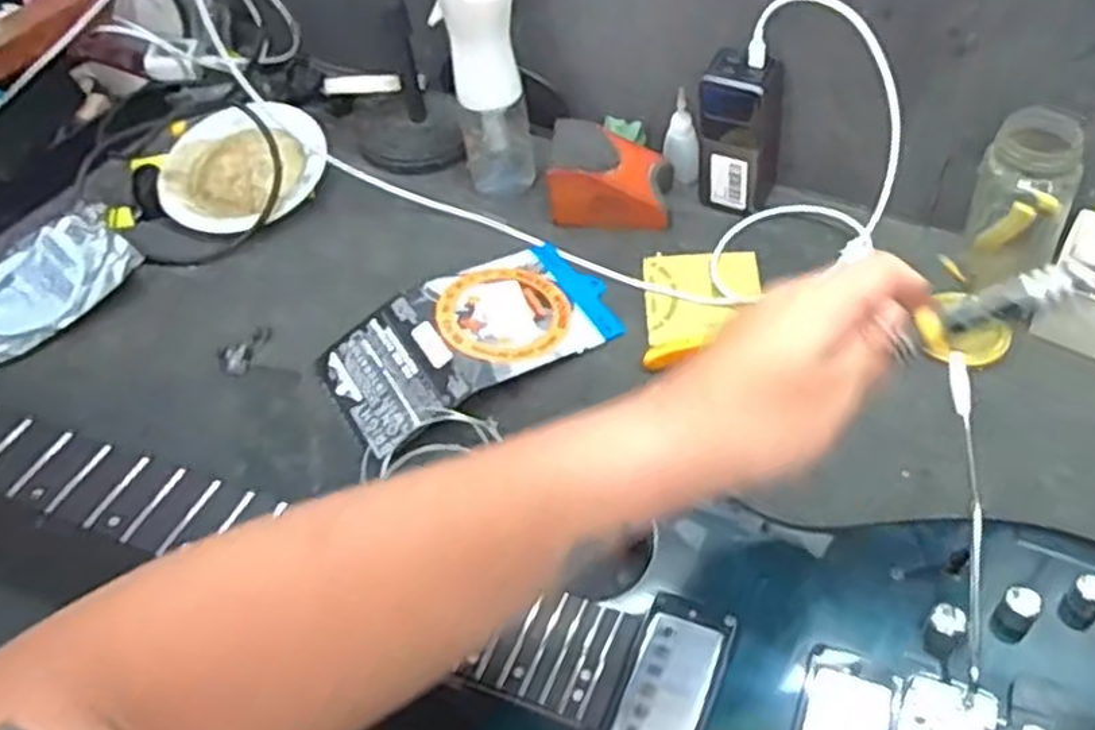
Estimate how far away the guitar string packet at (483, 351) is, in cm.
65.2
